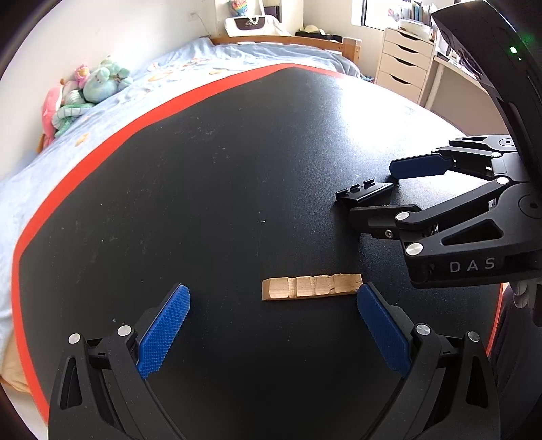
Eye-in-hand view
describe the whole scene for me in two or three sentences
a black table with a curved red edge fills most of the view, with a small tan strip lying on it between two blue-tipped gripper fingers. a second black gripper comes in from the right, with a small dark object at its jaws. behind the table there's a bed with light bedding and some soft toys, plus a set of drawers.
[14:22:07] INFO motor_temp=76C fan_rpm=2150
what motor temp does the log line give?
the motor temp is 76 c.
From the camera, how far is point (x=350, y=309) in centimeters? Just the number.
10.9
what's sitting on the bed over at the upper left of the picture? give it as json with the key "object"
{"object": "stuffed toys"}
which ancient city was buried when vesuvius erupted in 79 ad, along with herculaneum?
pompeii
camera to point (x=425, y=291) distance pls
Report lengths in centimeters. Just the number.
11.0
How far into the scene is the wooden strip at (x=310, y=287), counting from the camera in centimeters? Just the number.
11.3
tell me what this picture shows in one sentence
a gripper with blue fingertips reaches over a black tabletop toward a small tan segmented strip, while another gripper comes in from the right.
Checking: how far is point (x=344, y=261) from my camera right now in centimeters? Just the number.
12.5
